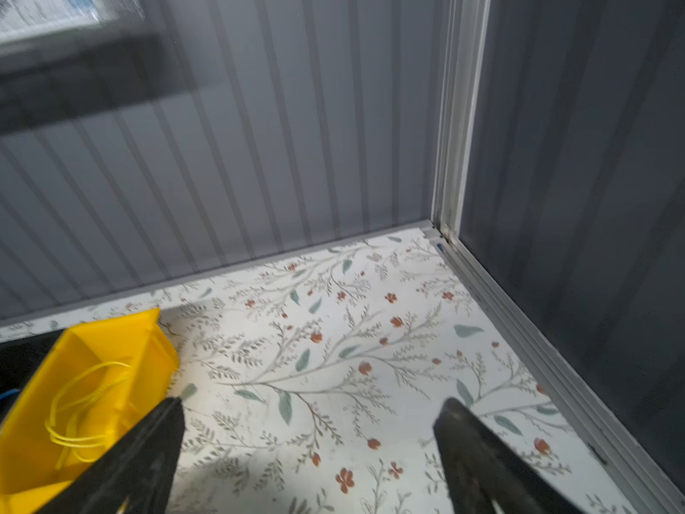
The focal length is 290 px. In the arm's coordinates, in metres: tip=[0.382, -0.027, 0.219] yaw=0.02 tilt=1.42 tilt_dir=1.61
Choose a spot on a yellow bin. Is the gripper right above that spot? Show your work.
Yellow bin: at (28, 471)
Spot straight below the gripper: below the image
Gap right in the image ≈ -0.297 m
Gap up in the image ≈ 0.064 m
Image right, in the arm's axes = (cos(yaw), sin(yaw)) = (cos(0.02), sin(0.02)) = (1.000, 0.020)
Image up, in the arm's axes = (-sin(yaw), cos(yaw)) = (-0.020, 1.000)
Move = gap right × image right + gap up × image up = -0.297 × (1.000, 0.020) + 0.064 × (-0.020, 1.000) = (-0.298, 0.058) m
New position = tip + move = (0.382, -0.027) + (-0.298, 0.058) = (0.084, 0.031) m
Length of the move = √((-0.298)² + 0.058²) = 0.304 m
Lined up (within 0.02 m)? 0.304 ≥ 0.02, so no
